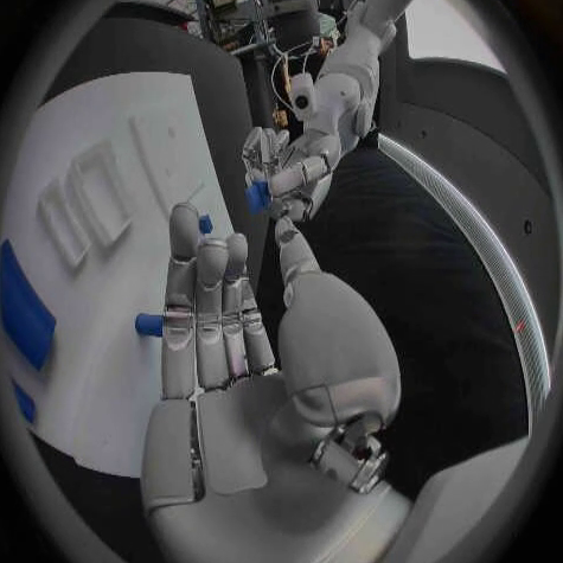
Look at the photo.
Input: Give a pixel on a short blue peg, and its distance along the optical axis in centimetres.
Output: (x=149, y=324), 11.2 cm
Input: Distance between the spot at (x=231, y=151) and the spot at (x=410, y=308) please
Use centimetres. Leave out the unit.
Output: 104.3
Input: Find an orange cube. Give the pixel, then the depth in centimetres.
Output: orange cube not visible
